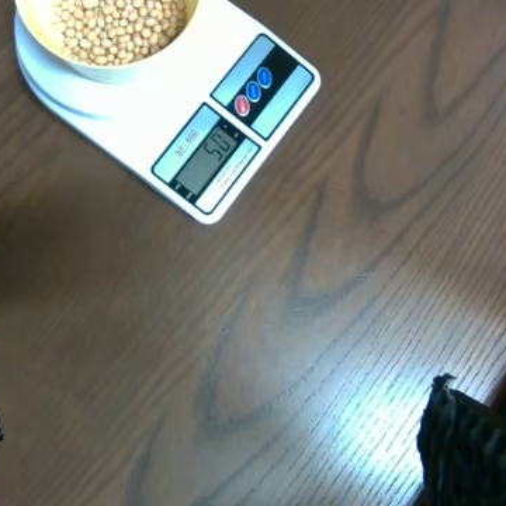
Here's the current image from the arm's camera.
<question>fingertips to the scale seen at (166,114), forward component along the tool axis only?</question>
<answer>28.0 cm</answer>
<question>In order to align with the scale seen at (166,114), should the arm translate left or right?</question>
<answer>Left</answer>
